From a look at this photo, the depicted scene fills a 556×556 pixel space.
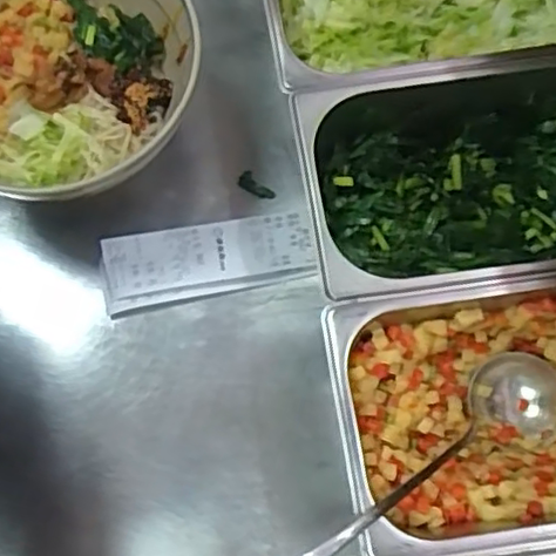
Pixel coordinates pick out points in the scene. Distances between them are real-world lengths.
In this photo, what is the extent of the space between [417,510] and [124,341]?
0.878 ft

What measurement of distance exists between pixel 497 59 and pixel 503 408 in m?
0.276

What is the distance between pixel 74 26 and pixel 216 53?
158mm

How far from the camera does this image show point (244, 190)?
2.128 feet

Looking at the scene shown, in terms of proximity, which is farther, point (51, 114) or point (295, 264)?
point (295, 264)

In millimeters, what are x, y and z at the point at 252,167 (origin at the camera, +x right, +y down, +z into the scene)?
(-23, -102, 656)

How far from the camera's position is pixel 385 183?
627 millimetres

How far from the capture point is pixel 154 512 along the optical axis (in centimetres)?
57.0

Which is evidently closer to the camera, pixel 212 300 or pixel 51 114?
pixel 51 114

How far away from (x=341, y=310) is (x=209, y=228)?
0.161 m

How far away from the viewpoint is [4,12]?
22.57 inches

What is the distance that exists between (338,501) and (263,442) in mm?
74

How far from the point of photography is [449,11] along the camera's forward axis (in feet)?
2.192

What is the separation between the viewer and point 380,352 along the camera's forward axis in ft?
1.769

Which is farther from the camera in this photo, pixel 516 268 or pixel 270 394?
pixel 270 394

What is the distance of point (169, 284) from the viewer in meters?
0.604

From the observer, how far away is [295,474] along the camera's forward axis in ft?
1.903

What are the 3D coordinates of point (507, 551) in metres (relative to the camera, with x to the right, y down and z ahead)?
(0.149, 0.178, 0.477)

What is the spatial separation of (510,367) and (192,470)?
0.264 meters

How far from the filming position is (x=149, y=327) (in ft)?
1.988

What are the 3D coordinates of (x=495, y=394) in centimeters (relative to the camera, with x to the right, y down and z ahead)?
(17.2, 9.2, 57.9)
